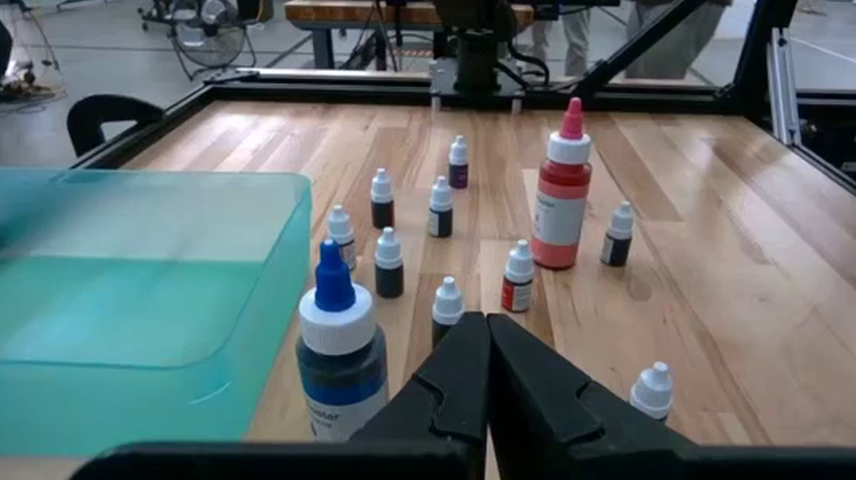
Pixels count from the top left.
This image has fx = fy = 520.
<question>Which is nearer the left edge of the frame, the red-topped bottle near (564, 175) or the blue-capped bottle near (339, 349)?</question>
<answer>the blue-capped bottle</answer>
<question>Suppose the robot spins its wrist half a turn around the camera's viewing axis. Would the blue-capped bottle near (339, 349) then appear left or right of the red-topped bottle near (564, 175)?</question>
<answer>right</answer>
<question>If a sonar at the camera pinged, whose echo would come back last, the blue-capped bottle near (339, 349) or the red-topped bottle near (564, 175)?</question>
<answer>the red-topped bottle</answer>
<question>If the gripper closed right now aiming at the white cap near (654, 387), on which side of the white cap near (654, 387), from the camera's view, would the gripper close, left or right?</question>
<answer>left</answer>
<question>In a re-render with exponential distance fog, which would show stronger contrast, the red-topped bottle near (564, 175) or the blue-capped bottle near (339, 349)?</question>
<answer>the blue-capped bottle</answer>
